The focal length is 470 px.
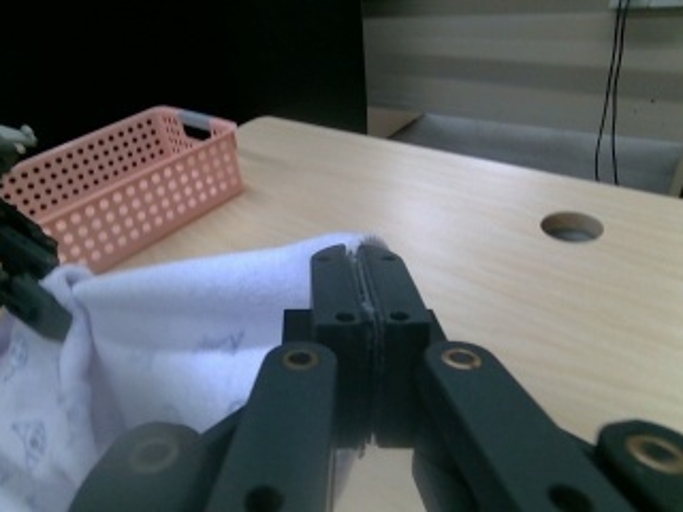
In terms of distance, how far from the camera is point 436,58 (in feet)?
5.417

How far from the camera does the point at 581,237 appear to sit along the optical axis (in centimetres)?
41.5

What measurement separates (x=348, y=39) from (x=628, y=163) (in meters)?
0.934

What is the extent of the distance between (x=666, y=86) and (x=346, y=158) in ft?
3.654

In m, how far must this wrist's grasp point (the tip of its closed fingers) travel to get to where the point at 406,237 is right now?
0.342

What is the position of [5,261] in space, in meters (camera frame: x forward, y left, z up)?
(0.265, 0.202, -0.003)

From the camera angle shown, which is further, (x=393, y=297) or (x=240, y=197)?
(x=240, y=197)

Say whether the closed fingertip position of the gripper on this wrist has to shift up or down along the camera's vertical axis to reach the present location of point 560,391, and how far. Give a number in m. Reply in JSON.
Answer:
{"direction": "down", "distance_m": 0.077}

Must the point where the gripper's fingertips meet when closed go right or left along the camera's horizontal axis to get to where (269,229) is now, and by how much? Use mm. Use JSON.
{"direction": "left", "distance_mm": 79}

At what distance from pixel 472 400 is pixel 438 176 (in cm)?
49.6

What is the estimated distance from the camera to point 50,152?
58.1cm

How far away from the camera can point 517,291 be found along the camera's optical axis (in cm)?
37.0

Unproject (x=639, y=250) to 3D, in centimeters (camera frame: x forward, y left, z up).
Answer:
(38.9, -23.9, 0.4)

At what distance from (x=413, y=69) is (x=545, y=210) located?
56.35 inches

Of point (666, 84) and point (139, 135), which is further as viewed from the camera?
point (666, 84)

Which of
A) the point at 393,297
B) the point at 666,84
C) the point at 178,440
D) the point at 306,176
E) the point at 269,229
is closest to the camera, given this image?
the point at 178,440

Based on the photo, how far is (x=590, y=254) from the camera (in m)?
0.393

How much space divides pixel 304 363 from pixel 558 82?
63.22 inches

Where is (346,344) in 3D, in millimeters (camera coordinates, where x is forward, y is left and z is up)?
(79, -1, -15)

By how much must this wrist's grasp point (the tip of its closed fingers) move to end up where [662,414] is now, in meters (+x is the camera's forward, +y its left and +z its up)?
(0.161, -0.180, -0.084)

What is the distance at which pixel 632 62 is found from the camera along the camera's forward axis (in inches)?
50.67

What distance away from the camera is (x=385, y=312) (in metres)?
0.081

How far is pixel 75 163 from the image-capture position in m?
0.603

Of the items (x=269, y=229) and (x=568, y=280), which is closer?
(x=568, y=280)

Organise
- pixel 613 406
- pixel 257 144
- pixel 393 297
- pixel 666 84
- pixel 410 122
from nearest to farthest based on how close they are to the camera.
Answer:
pixel 393 297, pixel 613 406, pixel 257 144, pixel 666 84, pixel 410 122

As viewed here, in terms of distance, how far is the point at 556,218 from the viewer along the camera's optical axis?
44.3 cm

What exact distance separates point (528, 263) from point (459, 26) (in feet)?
4.546
